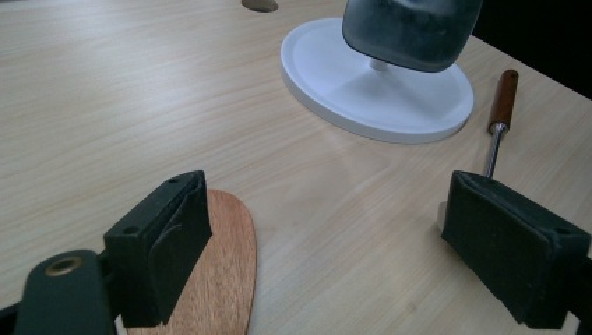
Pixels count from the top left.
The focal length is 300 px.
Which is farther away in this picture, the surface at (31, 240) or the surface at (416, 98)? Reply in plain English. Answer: The farther one is the surface at (416, 98).
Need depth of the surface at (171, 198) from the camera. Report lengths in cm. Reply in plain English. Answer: I'd say 7.6cm.
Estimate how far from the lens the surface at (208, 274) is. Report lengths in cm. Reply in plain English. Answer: Roughly 16.3cm.
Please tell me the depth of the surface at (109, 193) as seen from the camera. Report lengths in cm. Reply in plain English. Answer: The surface at (109, 193) sits about 19.3cm away.
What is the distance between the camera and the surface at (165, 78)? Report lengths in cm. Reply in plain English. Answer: I'd say 27.3cm.
